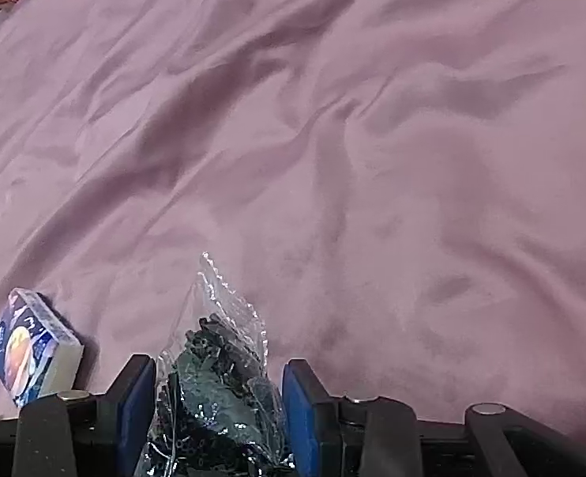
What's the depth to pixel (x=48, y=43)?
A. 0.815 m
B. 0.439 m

B. 0.439 m

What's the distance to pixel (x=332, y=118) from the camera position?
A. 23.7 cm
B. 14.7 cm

A. 23.7 cm

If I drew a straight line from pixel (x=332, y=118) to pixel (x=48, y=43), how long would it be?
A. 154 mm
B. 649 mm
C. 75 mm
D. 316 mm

D. 316 mm

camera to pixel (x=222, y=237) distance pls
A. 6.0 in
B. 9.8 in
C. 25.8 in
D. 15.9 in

B. 9.8 in

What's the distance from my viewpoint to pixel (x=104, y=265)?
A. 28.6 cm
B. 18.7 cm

A. 28.6 cm

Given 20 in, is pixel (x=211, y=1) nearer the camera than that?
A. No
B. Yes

B. Yes

